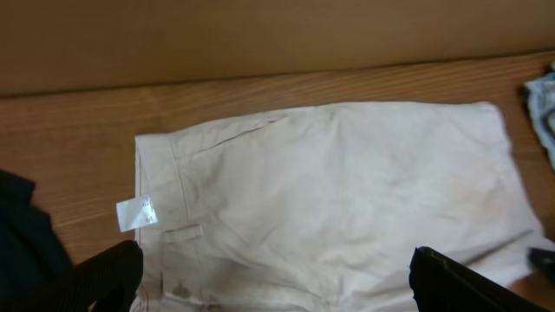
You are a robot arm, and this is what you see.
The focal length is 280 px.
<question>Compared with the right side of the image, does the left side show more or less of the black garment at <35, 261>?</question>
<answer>more</answer>
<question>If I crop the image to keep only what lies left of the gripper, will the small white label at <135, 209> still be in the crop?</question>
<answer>yes</answer>
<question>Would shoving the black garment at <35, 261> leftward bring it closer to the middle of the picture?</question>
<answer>no</answer>
